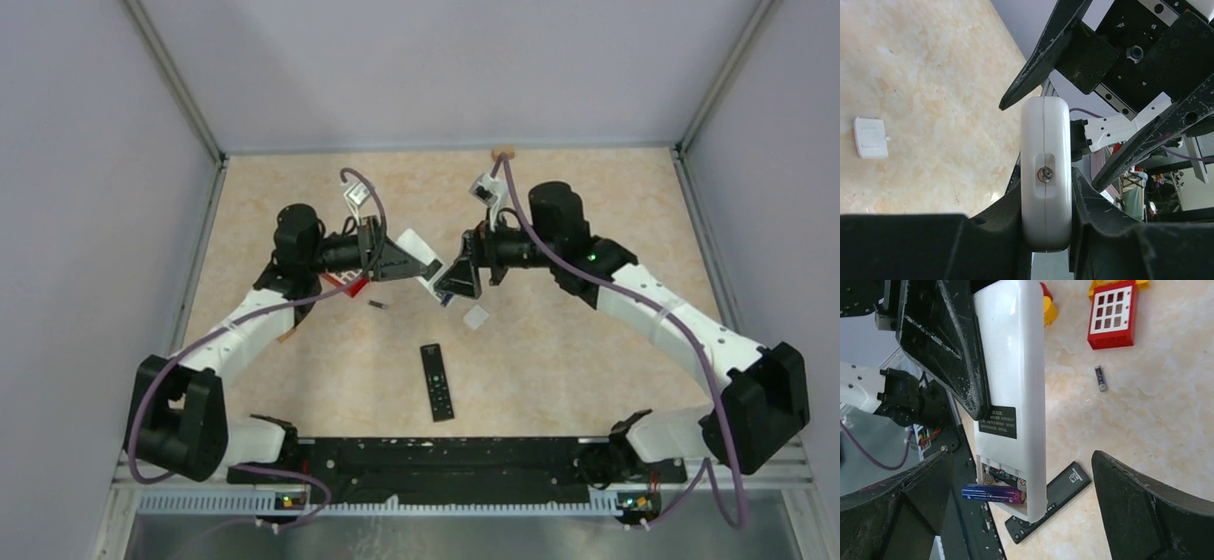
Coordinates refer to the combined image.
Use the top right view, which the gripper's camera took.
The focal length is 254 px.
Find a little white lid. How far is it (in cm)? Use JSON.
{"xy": [871, 138], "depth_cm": 30.1}
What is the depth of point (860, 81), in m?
0.31
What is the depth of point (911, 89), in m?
0.37
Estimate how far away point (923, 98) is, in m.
0.39
